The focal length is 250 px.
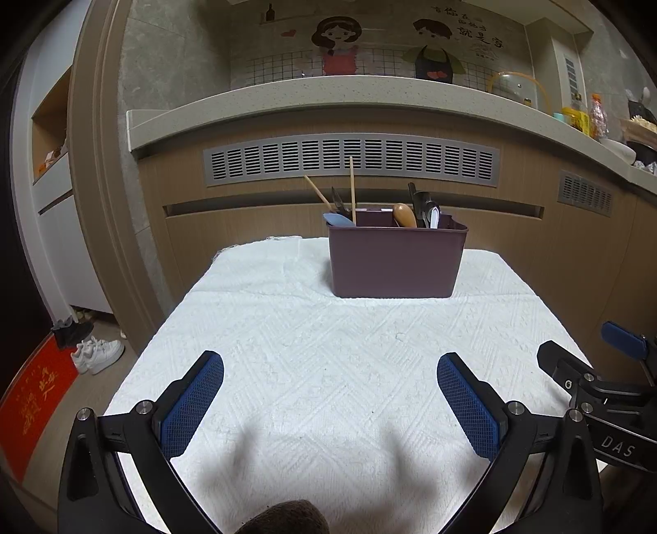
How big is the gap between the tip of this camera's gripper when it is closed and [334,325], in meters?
0.18

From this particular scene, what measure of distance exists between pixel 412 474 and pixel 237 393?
175 mm

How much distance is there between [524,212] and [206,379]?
62.6 cm

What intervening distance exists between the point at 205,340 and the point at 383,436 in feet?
0.76

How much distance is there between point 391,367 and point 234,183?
433 millimetres

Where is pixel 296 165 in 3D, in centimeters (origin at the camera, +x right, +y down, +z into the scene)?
(-6.1, -20.6, 43.1)

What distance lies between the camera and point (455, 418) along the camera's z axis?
18.0 centimetres

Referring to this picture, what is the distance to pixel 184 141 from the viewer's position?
0.41 metres

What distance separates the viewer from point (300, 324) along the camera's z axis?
30.8 centimetres

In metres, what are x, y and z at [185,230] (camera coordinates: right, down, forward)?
(-0.338, -0.109, 0.515)

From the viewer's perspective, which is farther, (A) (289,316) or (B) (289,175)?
(B) (289,175)

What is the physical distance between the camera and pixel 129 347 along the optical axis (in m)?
0.90

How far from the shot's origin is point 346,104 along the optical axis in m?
0.35

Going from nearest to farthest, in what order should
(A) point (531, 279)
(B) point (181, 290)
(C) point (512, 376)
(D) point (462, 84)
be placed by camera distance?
(C) point (512, 376) → (A) point (531, 279) → (B) point (181, 290) → (D) point (462, 84)

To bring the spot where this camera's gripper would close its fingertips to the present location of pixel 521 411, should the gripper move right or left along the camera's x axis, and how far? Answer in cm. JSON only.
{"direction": "right", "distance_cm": 6.6}

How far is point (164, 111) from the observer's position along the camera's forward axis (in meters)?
0.47

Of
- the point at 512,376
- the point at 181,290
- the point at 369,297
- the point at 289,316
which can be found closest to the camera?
the point at 512,376

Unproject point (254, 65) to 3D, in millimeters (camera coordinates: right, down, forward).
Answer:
(-313, -877, 739)

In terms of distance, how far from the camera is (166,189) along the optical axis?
0.47 m

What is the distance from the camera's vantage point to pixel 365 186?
44.2 centimetres

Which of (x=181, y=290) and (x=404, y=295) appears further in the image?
(x=181, y=290)

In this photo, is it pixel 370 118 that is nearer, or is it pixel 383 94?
pixel 383 94

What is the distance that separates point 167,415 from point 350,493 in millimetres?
150

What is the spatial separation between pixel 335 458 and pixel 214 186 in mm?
506

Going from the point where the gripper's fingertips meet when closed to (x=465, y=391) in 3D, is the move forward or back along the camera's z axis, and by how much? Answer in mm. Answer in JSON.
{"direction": "back", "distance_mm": 51}

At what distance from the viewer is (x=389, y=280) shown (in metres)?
0.33

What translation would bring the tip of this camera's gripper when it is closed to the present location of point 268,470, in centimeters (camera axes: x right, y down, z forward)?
(-4.7, 11.6, 2.0)
